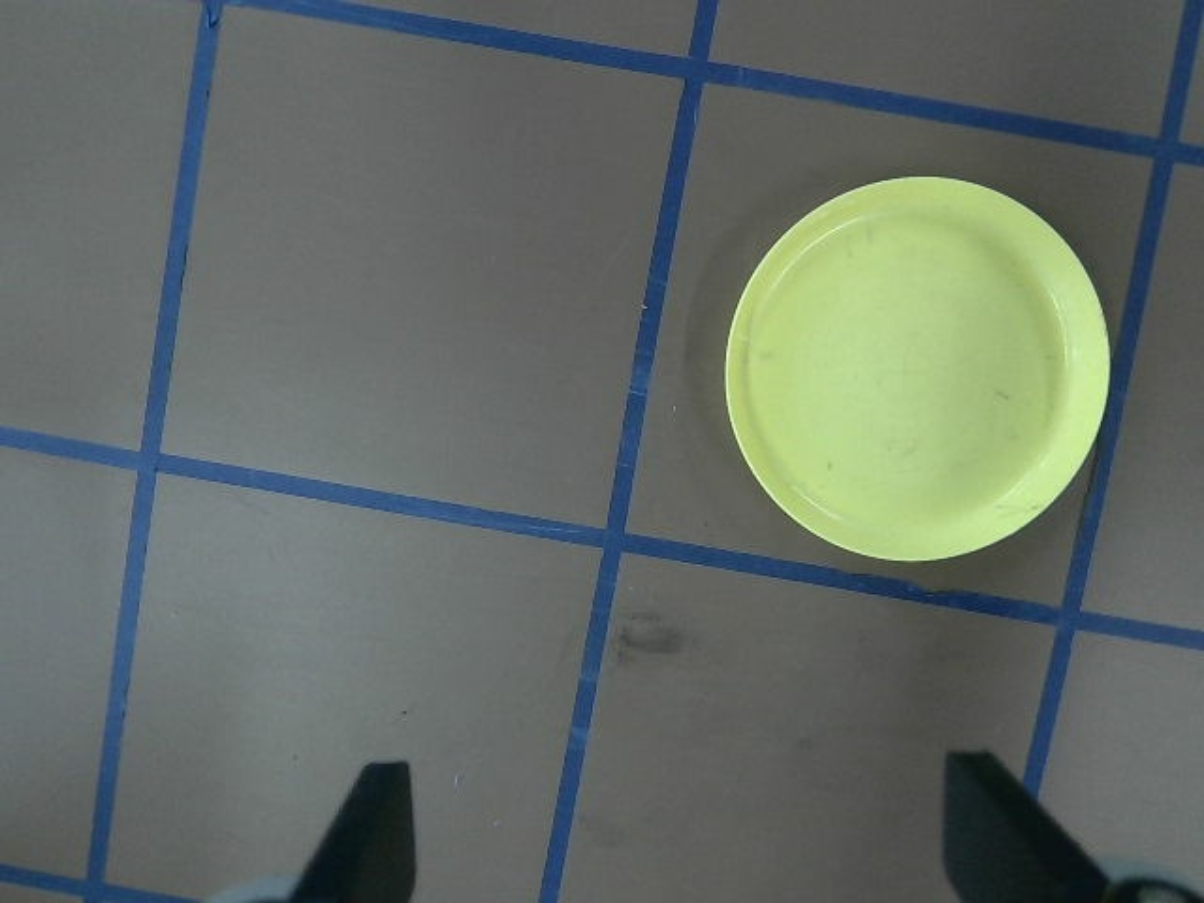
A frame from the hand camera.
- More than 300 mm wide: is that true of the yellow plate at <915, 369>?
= no
